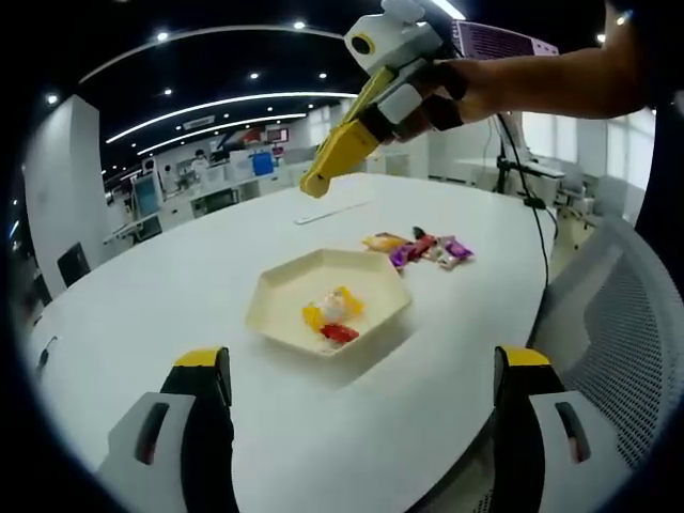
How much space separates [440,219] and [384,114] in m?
0.472

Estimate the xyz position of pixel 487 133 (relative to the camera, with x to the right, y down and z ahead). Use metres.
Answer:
(2.625, -2.448, 3.523)

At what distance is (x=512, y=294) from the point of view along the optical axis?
28.0cm

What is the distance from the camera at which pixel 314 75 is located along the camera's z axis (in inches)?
150.32

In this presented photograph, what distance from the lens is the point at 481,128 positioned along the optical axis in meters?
3.594

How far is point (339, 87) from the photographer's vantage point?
15.255 feet

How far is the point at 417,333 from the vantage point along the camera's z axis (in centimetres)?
24.6

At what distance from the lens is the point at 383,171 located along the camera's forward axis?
3334 millimetres

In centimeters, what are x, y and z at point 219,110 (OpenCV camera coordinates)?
(-364.3, -379.0, 421.8)

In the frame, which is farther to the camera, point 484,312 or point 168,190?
point 168,190

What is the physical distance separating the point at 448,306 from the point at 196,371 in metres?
0.287

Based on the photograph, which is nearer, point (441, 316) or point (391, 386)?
point (391, 386)

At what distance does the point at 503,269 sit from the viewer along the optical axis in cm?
33.9

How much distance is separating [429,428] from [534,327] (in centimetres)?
19.3

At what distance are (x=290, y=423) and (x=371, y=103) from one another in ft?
0.926

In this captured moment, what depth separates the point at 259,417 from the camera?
157 mm

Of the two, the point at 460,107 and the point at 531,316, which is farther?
the point at 531,316

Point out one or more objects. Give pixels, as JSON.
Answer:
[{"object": "smooth white table", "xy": [160, 289]}]
